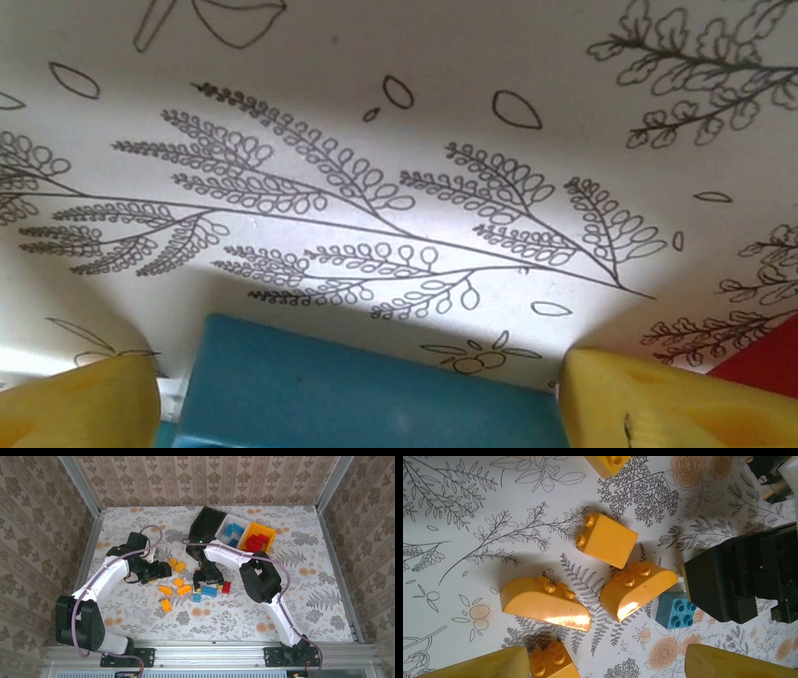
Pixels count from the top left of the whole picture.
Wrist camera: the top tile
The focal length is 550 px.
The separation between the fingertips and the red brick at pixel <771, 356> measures 6 cm.
